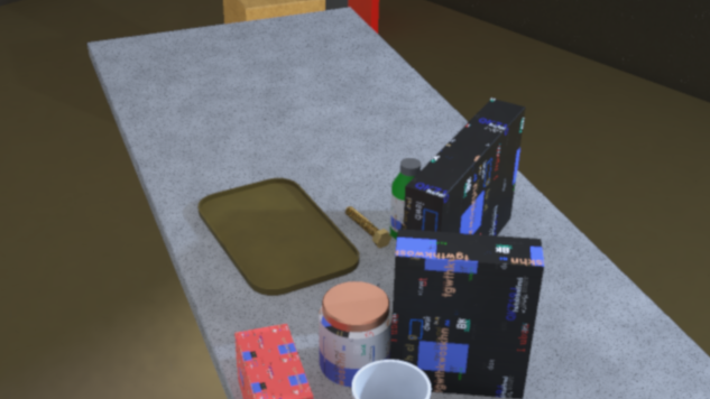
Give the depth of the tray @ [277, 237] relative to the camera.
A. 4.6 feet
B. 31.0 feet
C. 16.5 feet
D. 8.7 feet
A
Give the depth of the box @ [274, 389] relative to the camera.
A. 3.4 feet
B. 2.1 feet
A
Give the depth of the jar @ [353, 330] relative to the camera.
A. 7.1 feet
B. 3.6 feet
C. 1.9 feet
B
